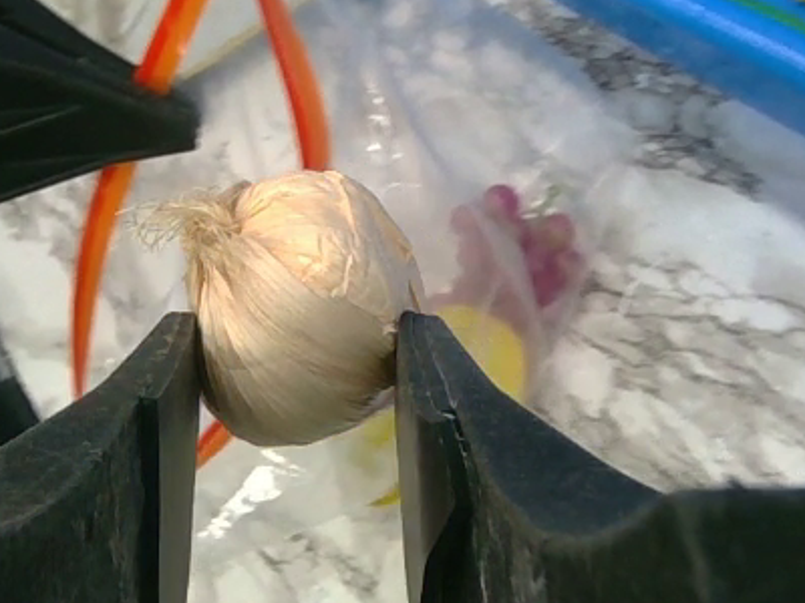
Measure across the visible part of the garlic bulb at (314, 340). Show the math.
Physical size ≈ 4.4 cm
Endpoints: (257, 183), (346, 429)
Apparent size = √((346 - 257)² + (429 - 183)²) = 262 px
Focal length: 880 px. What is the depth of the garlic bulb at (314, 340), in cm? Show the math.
Depth = focal length · physical size / apparent size = 880 · 4.4 / 262 = 14.8 cm
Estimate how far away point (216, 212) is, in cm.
14.6
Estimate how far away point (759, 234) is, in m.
0.397
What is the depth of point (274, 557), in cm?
45.8
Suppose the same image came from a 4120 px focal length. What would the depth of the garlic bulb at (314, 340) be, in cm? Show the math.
Depth = focal length · physical size / apparent size = 4120 · 4.4 / 262 = 69.2 cm
